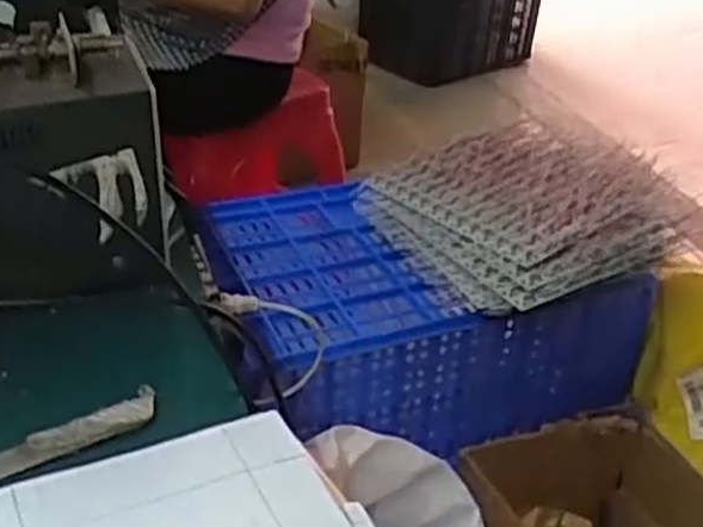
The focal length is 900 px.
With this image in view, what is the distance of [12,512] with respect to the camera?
413 mm

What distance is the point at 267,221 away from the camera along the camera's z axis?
123.2 cm

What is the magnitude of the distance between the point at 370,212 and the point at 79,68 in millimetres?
746

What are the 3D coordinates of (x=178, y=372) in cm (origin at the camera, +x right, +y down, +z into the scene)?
(-10.2, 6.5, 52.4)

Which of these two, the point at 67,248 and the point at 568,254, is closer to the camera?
the point at 67,248

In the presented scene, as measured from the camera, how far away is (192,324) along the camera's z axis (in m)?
0.549

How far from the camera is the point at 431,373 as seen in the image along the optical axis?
111.6 centimetres

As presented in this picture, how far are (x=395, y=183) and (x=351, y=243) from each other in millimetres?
103

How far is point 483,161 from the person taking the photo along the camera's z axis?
50.89 inches

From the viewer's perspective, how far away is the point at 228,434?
46.4 cm

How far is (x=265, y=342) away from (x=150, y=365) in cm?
51.0

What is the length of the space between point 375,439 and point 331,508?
52.2 centimetres

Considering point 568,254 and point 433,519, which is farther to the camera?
point 568,254

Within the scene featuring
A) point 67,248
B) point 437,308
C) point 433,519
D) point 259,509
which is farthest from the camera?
point 437,308

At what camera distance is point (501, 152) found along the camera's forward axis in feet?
4.290

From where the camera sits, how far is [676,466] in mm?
1197

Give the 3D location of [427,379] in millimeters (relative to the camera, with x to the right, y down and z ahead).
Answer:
(93, 143, 1118)

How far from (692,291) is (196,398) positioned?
903 mm

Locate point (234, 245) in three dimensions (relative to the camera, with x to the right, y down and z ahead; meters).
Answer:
(-0.156, -0.024, 1.182)

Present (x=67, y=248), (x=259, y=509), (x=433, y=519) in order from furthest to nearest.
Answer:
(x=433, y=519) > (x=67, y=248) > (x=259, y=509)

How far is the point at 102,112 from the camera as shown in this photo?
493mm

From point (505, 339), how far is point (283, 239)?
1.037 ft

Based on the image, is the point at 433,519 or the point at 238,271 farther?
the point at 238,271
